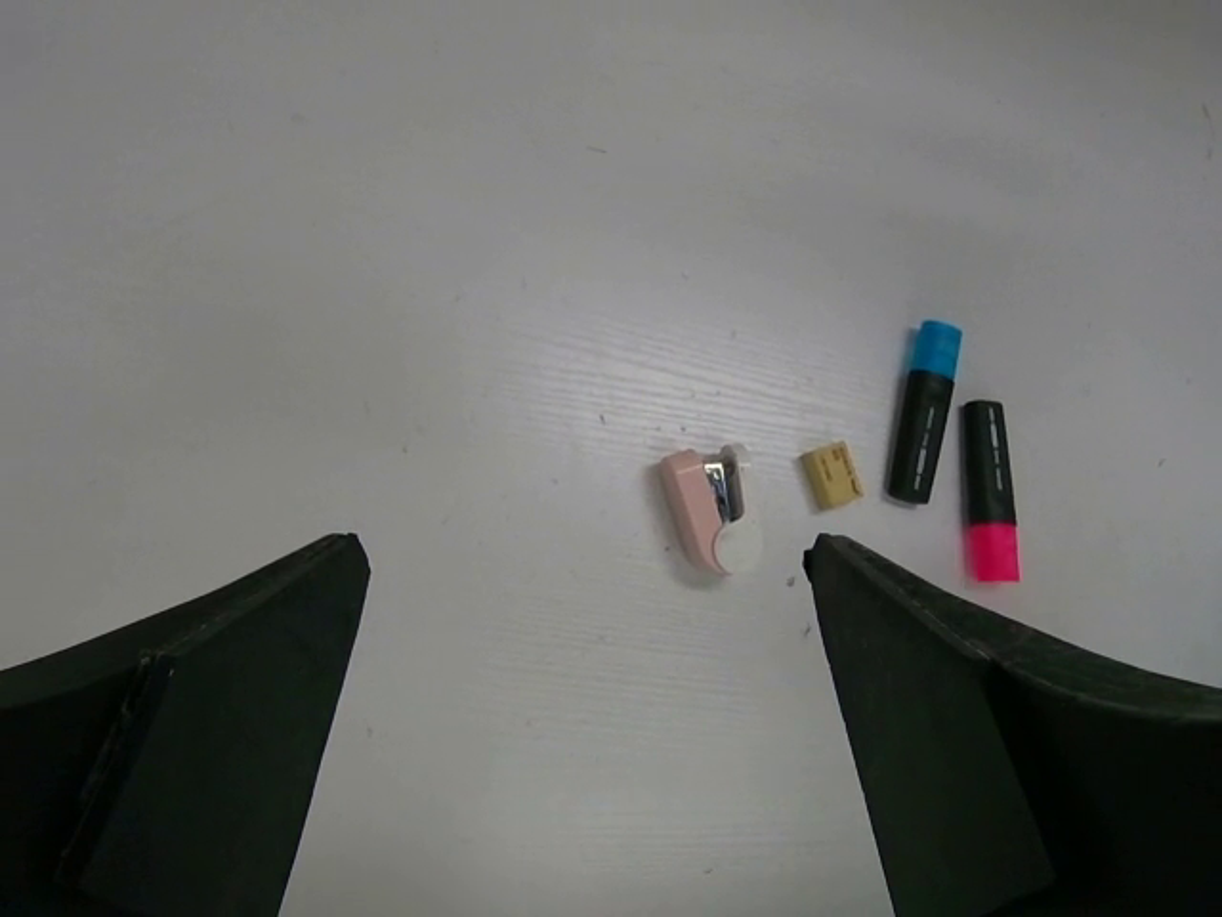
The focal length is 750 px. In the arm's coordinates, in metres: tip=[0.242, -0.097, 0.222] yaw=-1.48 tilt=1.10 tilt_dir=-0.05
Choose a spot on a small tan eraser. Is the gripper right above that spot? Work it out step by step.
Small tan eraser: at (829, 467)
Spot straight below the gripper: (486, 587)
Error right in the picture: about 0.176 m
Error up in the picture: about 0.063 m
Picture right, in the arm's axes = (cos(yaw), sin(yaw)) = (cos(-1.48), sin(-1.48)) = (0.091, -0.996)
Picture up, in the arm's axes = (-sin(yaw), cos(yaw)) = (0.996, 0.091)
Move = error right * picture right + error up * picture up = 0.176 * (0.091, -0.996) + 0.063 * (0.996, 0.091) = (0.079, -0.170) m
New position = tip + move = (0.242, -0.097) + (0.079, -0.170) = (0.321, -0.267) m
Distance to move = sqrt(0.079^2 + (-0.170)^2) = 0.187 m
Lined up (within 0.02 m)? 0.187 >= 0.02, so no
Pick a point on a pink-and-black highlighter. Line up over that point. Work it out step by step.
Pink-and-black highlighter: at (990, 514)
Spot straight below the gripper: (486, 587)
Error right in the picture: about 0.276 m
Error up in the picture: about 0.040 m
Picture right, in the arm's axes = (cos(yaw), sin(yaw)) = (cos(-1.48), sin(-1.48)) = (0.091, -0.996)
Picture up, in the arm's axes = (-sin(yaw), cos(yaw)) = (0.996, 0.091)
Move = error right * picture right + error up * picture up = 0.276 * (0.091, -0.996) + 0.040 * (0.996, 0.091) = (0.065, -0.271) m
New position = tip + move = (0.242, -0.097) + (0.065, -0.271) = (0.307, -0.368) m
Distance to move = sqrt(0.065^2 + (-0.271)^2) = 0.279 m
Lined up to begin with (within 0.02 m)? 0.279 >= 0.02, so no
